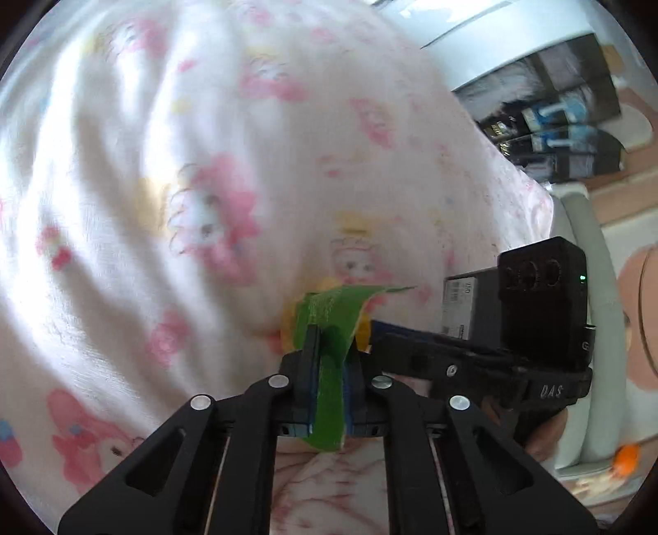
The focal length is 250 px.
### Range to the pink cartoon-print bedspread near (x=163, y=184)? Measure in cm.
12.7 centimeters

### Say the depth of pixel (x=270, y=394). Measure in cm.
7.0 centimeters

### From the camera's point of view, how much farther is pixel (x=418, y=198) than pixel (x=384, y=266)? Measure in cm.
7.5 centimeters

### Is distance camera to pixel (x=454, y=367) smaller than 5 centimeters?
no

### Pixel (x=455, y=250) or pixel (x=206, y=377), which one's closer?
pixel (x=206, y=377)

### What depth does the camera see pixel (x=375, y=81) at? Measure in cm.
34.3 centimeters

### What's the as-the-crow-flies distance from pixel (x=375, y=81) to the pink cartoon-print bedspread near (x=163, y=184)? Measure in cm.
39.1 centimeters

